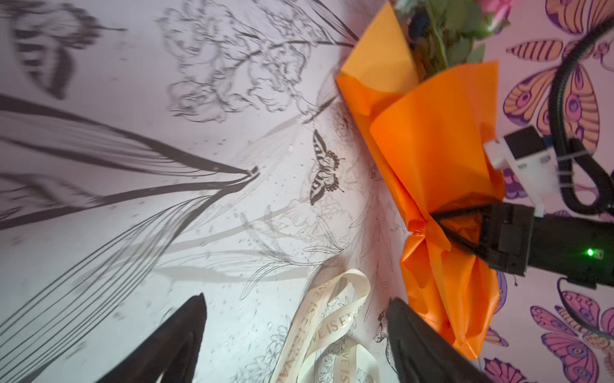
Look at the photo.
The real-world distance between the cream lettered ribbon near (318, 319) and the point at (209, 194) is approximately 6.6 inches.
Of the point at (461, 181) and the cream lettered ribbon near (318, 319), the one sitting further away is the point at (461, 181).
From the viewpoint of this photo, the point at (326, 128) is 11.5 inches away.
The image puts the point at (38, 228) at a depth of 4.9 inches.
A string stretched from the point at (374, 326) to the point at (118, 71) would measure 15.7 inches.
The estimated depth of the point at (118, 71) from the camera is 6.1 inches.
